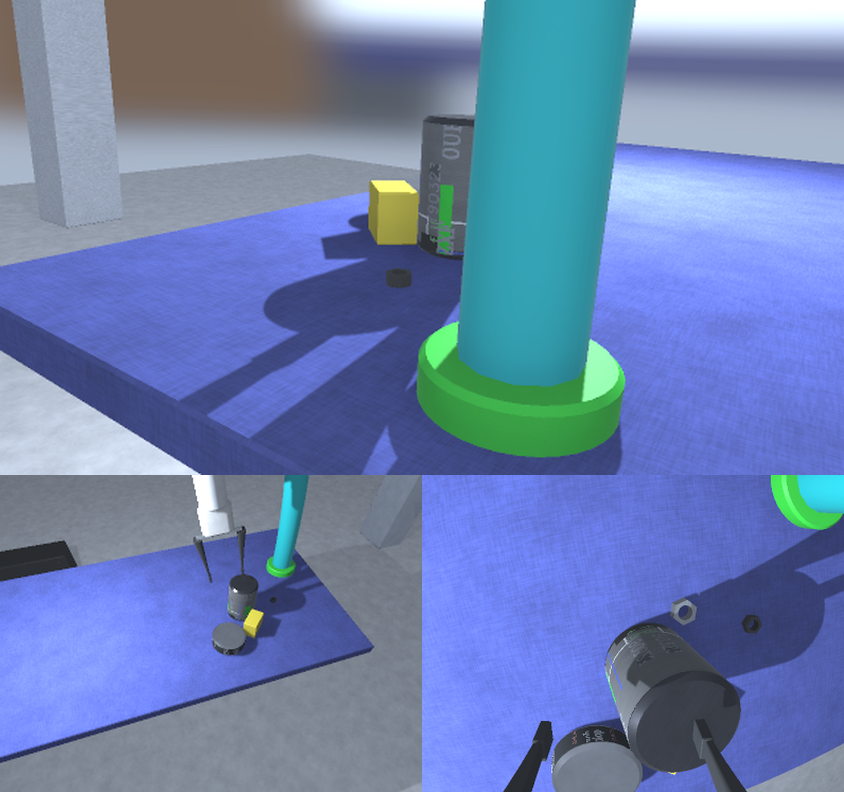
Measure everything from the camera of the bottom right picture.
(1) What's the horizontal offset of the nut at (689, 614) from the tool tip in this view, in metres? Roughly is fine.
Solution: right 0.06 metres
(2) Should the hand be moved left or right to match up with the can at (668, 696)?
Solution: right
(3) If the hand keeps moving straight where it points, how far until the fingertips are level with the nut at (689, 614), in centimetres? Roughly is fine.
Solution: 12 centimetres
